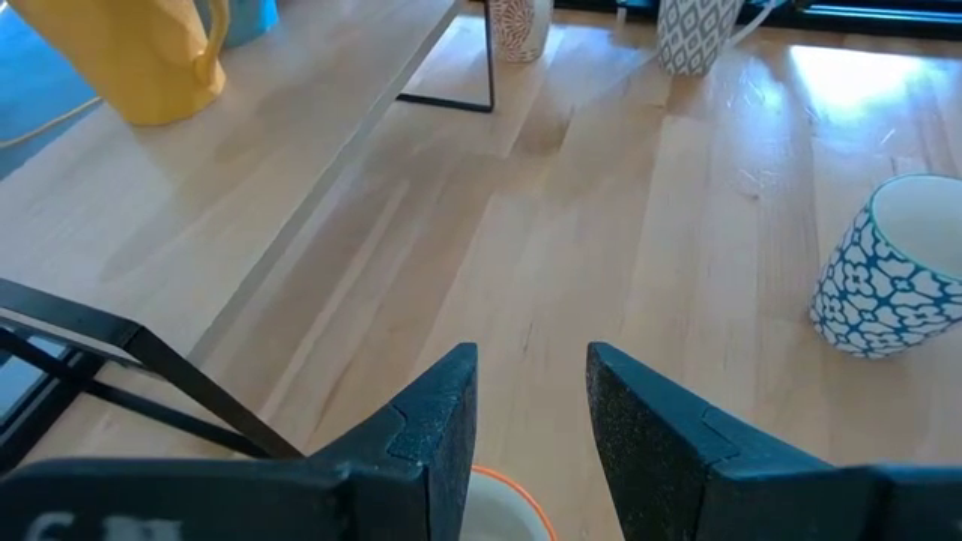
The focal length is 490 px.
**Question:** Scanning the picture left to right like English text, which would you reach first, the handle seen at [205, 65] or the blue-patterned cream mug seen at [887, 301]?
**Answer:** the handle

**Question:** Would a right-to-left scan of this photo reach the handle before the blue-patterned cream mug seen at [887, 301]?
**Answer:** no

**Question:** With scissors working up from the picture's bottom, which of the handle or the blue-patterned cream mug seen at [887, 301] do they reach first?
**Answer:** the blue-patterned cream mug

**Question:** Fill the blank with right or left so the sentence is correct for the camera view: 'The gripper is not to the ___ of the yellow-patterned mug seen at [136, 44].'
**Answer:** left

